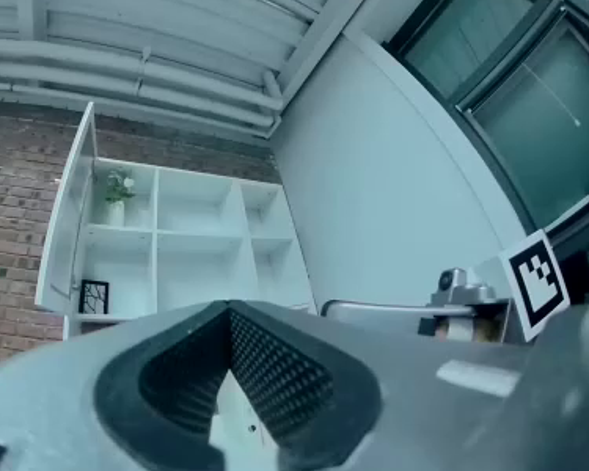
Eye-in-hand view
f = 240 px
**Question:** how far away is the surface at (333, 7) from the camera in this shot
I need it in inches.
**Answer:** From the viewpoint of this photo, the surface at (333, 7) is 46.3in away.

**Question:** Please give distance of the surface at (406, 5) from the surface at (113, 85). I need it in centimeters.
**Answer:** The distance from the surface at (406, 5) to the surface at (113, 85) is 193.0cm.

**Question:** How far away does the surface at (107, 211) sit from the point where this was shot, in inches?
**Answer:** The surface at (107, 211) appears at a camera distance of 32.0in.

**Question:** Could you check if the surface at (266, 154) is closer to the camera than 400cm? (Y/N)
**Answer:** Y

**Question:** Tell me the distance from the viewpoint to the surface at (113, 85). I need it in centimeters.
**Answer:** The surface at (113, 85) sits 89.4cm from the camera.

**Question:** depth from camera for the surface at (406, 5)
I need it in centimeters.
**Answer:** In camera coordinates, the surface at (406, 5) has a depth of 112.3cm.

